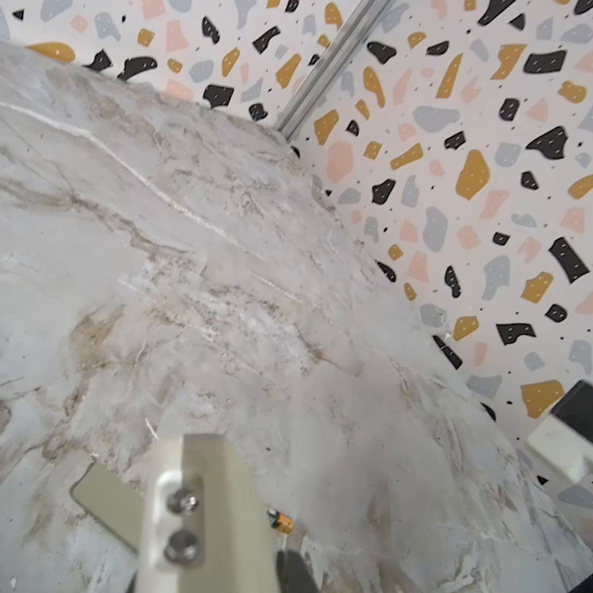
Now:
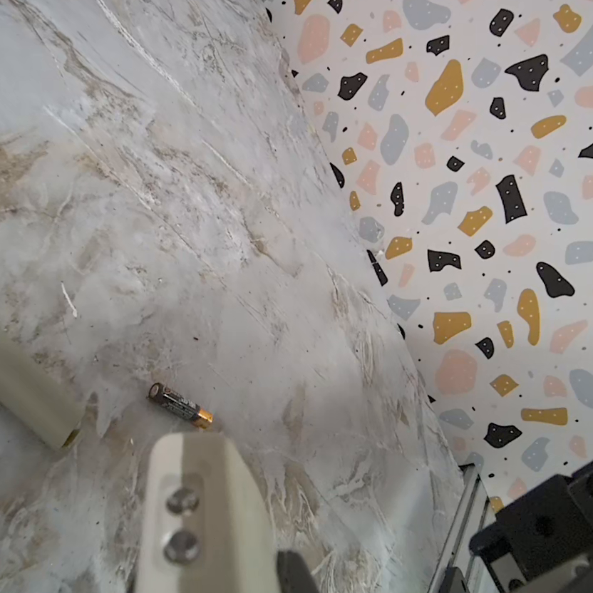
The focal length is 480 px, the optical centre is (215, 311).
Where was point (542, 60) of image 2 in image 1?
[558, 131]
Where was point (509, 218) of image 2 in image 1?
[572, 278]
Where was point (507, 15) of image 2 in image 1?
[513, 102]
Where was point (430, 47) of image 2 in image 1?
[448, 144]
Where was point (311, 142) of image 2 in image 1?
[354, 249]
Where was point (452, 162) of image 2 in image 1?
[497, 238]
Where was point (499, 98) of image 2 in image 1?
[527, 172]
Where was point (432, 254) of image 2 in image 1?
[502, 328]
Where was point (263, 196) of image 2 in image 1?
[314, 307]
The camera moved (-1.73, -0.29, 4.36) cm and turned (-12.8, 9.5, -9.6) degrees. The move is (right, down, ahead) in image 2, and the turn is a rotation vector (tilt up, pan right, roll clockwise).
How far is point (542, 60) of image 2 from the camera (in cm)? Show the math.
Match in image 1: (558, 131)
Lens distortion: small, but non-square pixels can throw off triangulation
Estimated depth ≈ 57.2 cm
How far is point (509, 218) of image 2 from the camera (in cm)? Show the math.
Match in image 1: (572, 278)
Lens distortion: small
Corrected for the turn = (572, 278) rotated by (12.8, -9.5, 9.6) degrees = (477, 226)
Disparity in x = 477 − 509 = -32 px
Pixels from centre = 477 − 215 = 262 px
Depth = (focal length × move right − pixels from centre × move ahead) / disparity = (480 × (-1.73) − 262 × 4.36) / (-32) = (-830.4 − 1142.32) / (-32) = -1972.72 / (-32) = 61.6 cm
